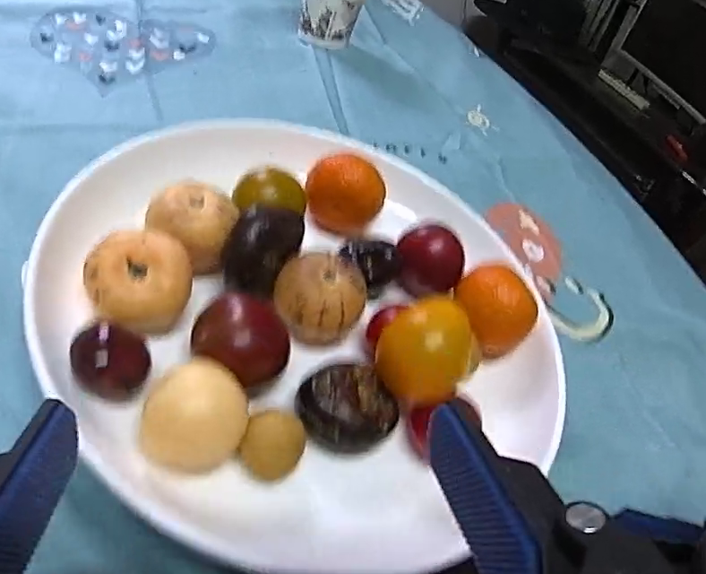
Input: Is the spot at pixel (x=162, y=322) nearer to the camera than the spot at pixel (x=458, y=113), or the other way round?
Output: The spot at pixel (x=162, y=322)
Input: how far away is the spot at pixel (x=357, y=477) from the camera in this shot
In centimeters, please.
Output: Approximately 21.7 cm
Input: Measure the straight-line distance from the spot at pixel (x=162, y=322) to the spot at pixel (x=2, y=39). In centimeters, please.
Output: Approximately 33.1 cm
